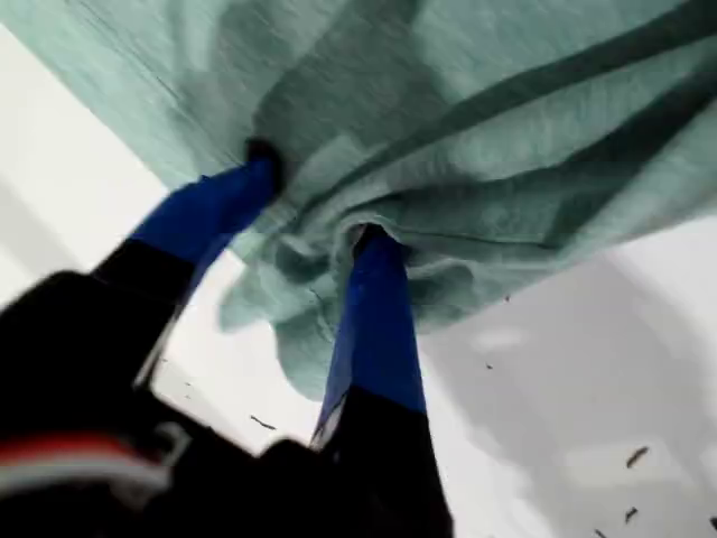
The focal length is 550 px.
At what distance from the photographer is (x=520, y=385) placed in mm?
171

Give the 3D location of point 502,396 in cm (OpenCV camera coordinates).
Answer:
(4.7, 4.0, 17.6)

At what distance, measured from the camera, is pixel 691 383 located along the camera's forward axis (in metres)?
0.15

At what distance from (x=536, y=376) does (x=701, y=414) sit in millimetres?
44

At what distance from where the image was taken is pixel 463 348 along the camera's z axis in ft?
0.56

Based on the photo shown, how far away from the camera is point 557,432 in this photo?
0.18 metres

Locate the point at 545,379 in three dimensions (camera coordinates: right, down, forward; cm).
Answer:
(5.7, 3.3, 16.6)

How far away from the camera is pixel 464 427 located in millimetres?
193

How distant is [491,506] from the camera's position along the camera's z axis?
0.22 m

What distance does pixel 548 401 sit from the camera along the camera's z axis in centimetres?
17.1

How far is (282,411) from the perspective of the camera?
0.763 ft

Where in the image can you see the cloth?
(504, 135)
